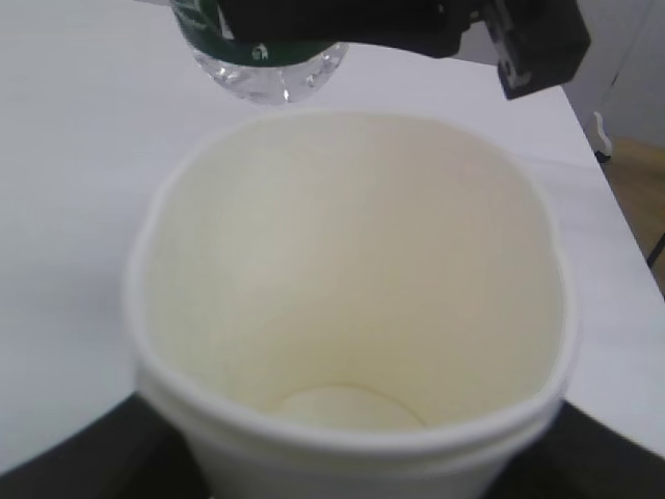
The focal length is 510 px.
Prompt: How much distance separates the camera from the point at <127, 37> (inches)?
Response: about 17.1 in

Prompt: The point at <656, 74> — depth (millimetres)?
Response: about 1282 mm

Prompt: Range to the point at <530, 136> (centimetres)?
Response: about 38.3 cm

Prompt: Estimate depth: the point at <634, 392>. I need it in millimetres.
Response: about 213 mm

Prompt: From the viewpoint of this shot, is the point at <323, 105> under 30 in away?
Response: yes

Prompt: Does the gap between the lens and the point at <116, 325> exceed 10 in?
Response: no

